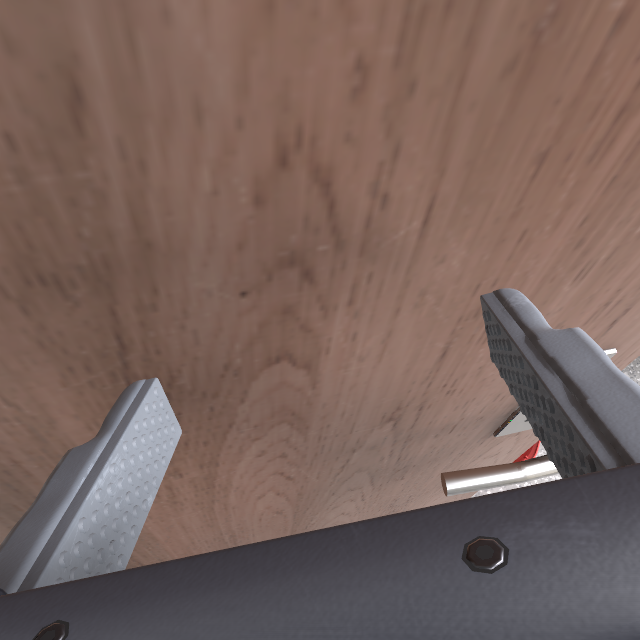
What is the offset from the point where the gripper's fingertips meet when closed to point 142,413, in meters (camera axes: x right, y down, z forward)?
(-0.047, 0.011, -0.013)

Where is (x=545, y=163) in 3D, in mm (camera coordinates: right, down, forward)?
(84, -58, 204)

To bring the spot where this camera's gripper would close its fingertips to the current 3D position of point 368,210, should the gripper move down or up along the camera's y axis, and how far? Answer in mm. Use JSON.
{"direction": "up", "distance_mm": 54}

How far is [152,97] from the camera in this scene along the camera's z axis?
0.466ft

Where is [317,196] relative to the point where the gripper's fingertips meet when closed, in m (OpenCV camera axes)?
(-0.001, -0.056, 0.033)

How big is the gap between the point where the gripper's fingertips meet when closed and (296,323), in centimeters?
10.2

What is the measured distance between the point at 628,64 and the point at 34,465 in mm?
342

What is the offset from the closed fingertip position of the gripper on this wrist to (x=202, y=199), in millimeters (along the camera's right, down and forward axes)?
(-38, -52, 21)

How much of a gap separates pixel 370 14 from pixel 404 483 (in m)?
0.53

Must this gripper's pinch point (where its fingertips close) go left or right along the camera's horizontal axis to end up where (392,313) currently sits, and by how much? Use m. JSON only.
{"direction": "right", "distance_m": 0.035}

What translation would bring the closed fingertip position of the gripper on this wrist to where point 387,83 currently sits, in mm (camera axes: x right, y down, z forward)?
(19, -81, 1)

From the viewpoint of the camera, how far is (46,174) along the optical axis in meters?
0.15

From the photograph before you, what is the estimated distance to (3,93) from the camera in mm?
132

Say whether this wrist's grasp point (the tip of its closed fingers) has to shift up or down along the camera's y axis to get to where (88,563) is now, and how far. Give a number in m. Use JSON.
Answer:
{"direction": "down", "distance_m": 0.034}

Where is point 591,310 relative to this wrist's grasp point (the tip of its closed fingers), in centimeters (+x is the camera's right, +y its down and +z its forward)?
(16.3, -1.9, 17.4)

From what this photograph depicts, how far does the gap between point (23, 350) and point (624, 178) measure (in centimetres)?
25.4

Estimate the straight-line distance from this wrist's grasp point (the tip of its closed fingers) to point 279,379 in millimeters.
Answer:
149

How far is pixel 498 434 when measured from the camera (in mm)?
503

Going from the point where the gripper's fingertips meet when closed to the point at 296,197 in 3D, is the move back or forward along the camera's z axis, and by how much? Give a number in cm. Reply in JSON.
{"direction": "forward", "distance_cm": 3.1}

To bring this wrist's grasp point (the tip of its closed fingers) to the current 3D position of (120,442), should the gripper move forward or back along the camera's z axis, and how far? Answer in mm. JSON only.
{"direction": "back", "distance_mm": 27}
